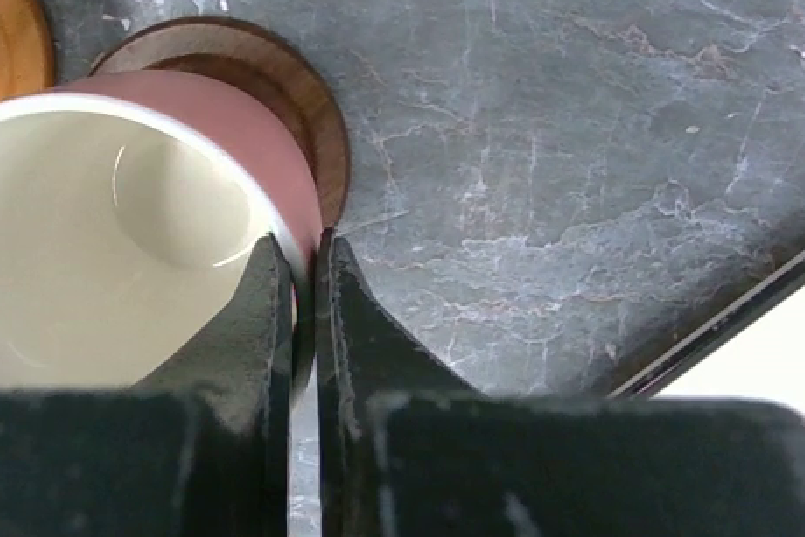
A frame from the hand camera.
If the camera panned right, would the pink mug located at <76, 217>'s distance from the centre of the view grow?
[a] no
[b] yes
b
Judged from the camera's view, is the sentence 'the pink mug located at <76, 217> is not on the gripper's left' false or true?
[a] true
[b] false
b
